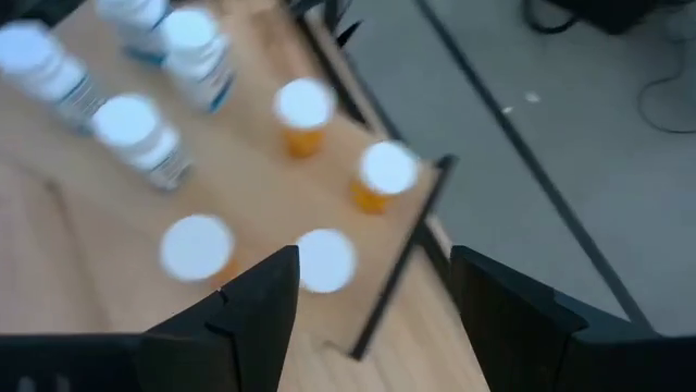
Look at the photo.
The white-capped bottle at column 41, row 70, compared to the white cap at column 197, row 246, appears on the left side in the image.
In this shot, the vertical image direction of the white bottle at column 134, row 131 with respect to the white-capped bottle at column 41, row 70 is down.
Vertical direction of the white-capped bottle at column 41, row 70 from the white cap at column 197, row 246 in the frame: up
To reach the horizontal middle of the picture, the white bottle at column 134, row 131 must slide right.
